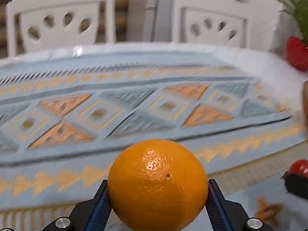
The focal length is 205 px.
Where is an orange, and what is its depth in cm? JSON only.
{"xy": [158, 187], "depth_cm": 9.7}
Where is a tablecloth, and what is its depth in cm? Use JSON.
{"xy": [58, 119], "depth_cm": 24.9}
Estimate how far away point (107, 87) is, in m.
0.311
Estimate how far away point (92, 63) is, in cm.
38.9
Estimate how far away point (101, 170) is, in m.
0.205
